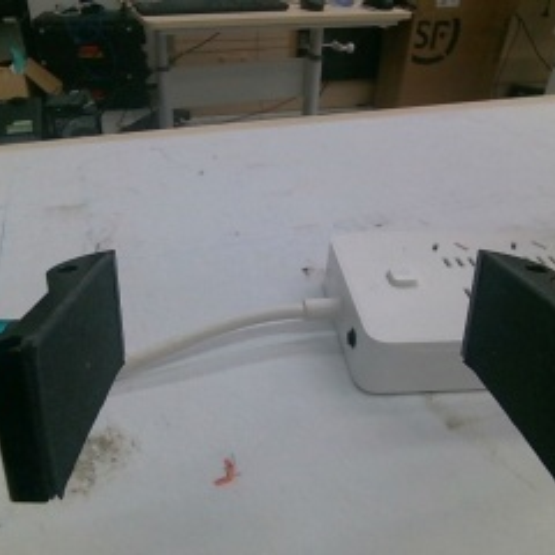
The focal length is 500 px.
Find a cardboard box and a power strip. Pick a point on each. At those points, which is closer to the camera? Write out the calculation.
Cardboard box: pixel (442, 47), depth ≈ 243.5 cm
Power strip: pixel (401, 271), depth ≈ 23.2 cm
Comparison: 23.2 < 243.5
Closer to the camera: power strip
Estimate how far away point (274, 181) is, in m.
0.391
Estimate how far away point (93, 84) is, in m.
2.615
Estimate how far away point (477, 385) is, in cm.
21.3
